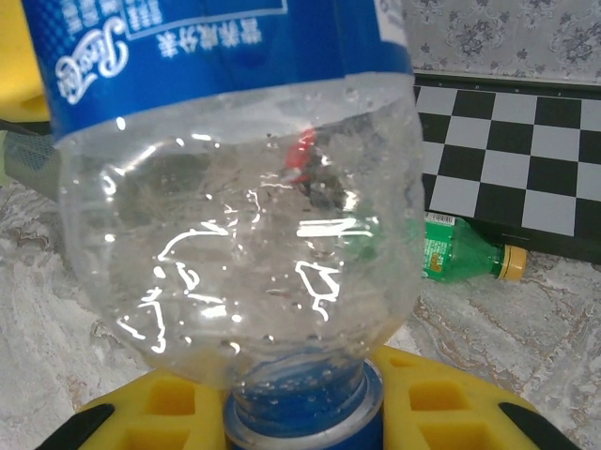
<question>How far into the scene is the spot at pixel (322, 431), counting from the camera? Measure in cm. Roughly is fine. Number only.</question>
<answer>6</answer>
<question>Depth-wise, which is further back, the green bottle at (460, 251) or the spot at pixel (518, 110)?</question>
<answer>spot at pixel (518, 110)</answer>
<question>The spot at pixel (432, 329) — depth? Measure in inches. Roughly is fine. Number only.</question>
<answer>13</answer>
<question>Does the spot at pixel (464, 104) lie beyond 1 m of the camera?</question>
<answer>no</answer>
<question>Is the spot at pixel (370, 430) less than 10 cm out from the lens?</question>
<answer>yes</answer>
